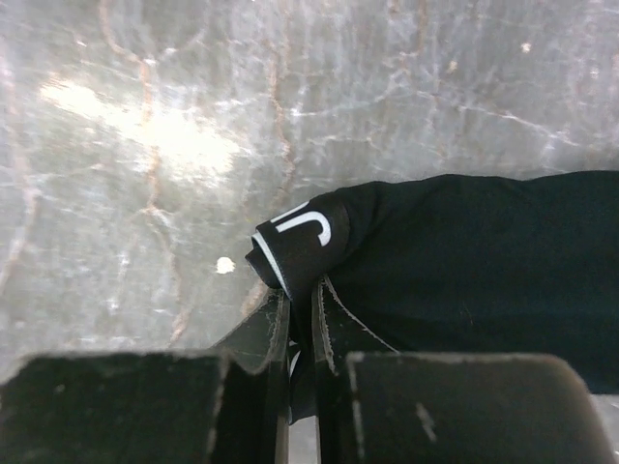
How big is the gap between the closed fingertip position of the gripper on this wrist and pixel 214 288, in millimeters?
38

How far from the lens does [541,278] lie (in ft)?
0.46

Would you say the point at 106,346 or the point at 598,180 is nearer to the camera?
the point at 598,180

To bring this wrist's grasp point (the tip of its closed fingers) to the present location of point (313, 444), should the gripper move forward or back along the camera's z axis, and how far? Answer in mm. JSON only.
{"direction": "forward", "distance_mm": 38}

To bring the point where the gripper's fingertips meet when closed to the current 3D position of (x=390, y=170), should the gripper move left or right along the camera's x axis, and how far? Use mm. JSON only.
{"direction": "right", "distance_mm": 33}

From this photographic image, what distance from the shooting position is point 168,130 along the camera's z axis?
0.444 feet

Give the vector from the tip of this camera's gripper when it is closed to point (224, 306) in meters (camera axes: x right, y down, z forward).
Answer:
(-0.033, 0.011, 0.011)

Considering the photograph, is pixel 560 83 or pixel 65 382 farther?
pixel 560 83

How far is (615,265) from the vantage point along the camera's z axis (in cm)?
14.1

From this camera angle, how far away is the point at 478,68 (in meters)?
0.13

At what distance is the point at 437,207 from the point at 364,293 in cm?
4.2

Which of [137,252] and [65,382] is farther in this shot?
[137,252]

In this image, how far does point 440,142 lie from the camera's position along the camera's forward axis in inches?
5.52

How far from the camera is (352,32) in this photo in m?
0.13

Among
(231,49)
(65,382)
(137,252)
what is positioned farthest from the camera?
(137,252)

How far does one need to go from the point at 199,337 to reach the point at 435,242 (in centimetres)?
10.6

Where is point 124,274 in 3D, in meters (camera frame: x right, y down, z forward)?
(-0.075, 0.017, 0.153)

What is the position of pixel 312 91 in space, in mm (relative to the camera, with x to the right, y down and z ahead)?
(2, -50, 133)

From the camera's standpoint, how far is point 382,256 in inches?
5.44

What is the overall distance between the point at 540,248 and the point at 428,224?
0.04m

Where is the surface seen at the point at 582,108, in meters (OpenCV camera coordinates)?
(0.101, -0.046, 0.138)

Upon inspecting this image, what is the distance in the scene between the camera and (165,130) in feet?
0.44

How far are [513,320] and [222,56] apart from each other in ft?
0.47

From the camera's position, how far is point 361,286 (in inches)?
5.53

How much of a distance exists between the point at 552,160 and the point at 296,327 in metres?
0.12

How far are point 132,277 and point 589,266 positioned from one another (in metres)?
0.18

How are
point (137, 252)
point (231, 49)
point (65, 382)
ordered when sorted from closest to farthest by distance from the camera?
point (65, 382)
point (231, 49)
point (137, 252)
